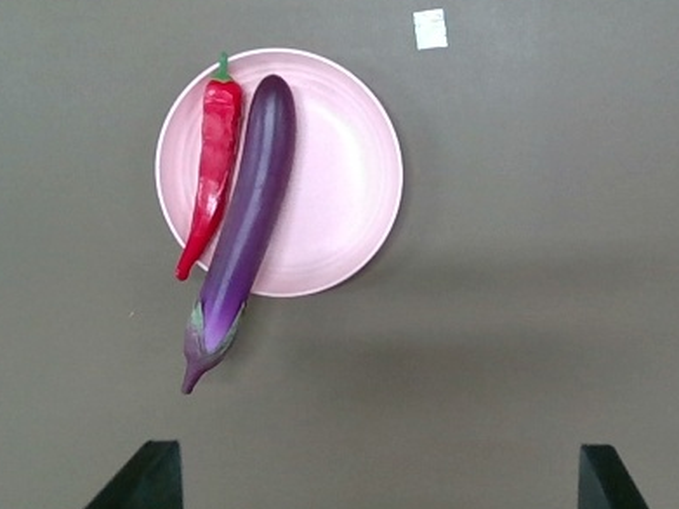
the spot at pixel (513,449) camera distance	580 millimetres.
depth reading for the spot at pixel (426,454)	594 millimetres.
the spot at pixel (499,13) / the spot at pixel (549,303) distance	241 millimetres.
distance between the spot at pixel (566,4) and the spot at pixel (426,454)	396 millimetres.
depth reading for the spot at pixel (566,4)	502 millimetres.
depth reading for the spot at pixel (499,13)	513 millimetres.
